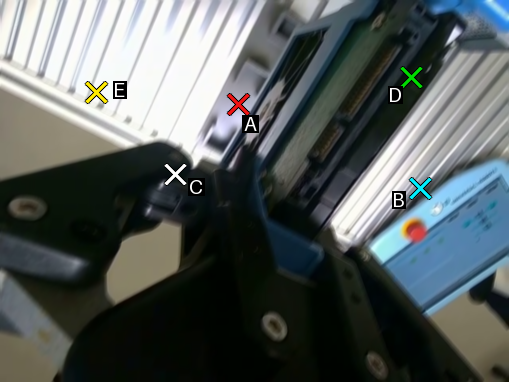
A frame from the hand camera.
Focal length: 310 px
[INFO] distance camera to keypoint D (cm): 9.9
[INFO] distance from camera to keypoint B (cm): 52.3
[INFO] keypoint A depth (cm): 43.9
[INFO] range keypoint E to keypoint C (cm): 40.0
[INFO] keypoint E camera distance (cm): 42.7
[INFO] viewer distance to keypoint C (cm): 10.2
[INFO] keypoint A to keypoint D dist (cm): 35.9
